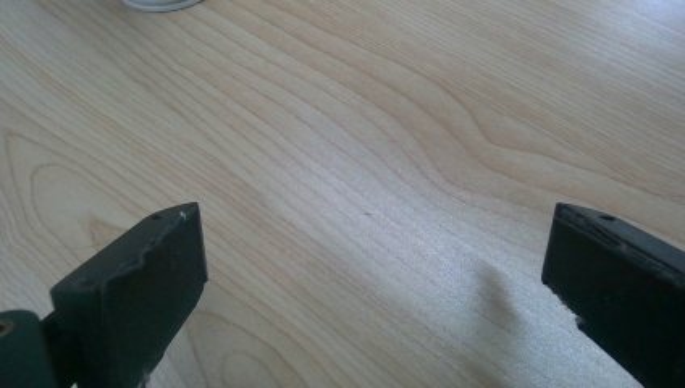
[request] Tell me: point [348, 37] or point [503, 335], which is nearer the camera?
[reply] point [503, 335]
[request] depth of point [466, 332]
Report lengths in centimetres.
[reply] 11.0
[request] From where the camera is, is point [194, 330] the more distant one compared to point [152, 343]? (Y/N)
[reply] Y.
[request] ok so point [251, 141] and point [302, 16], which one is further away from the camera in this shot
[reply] point [302, 16]
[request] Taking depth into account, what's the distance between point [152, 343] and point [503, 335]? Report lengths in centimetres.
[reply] 9.7
